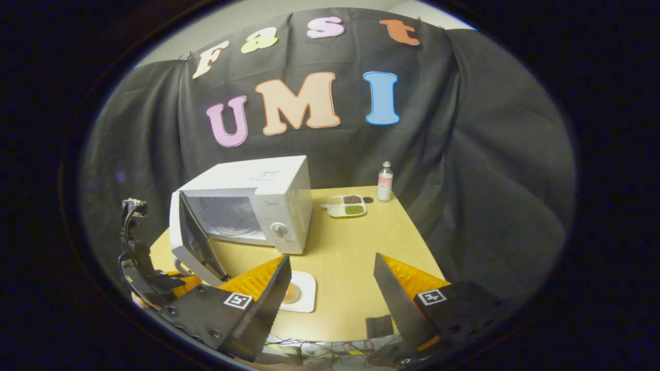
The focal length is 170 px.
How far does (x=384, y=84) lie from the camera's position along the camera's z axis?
556 millimetres

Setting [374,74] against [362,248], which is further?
[374,74]

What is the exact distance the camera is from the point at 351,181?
0.801 metres

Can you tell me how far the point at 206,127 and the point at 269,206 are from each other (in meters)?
0.749

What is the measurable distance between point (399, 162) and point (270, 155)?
24.67 inches

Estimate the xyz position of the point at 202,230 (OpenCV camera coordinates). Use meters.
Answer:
(-0.490, 0.179, 0.475)

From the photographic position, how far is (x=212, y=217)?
0.532 meters

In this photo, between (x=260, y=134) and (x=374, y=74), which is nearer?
(x=374, y=74)

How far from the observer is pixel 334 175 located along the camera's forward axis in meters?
0.789

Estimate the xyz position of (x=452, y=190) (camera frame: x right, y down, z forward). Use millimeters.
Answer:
(619, 6, 653)

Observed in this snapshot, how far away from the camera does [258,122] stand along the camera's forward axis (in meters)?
0.660

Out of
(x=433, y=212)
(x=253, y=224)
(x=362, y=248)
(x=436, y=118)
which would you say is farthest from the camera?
(x=433, y=212)

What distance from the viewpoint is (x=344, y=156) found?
2.428 ft

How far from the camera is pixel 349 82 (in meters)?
0.562

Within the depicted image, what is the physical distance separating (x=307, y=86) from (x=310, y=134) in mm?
255

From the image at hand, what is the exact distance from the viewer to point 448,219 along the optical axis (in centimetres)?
69.5

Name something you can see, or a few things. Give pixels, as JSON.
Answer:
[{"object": "microwave", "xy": [247, 203]}]

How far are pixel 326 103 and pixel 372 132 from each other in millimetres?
253
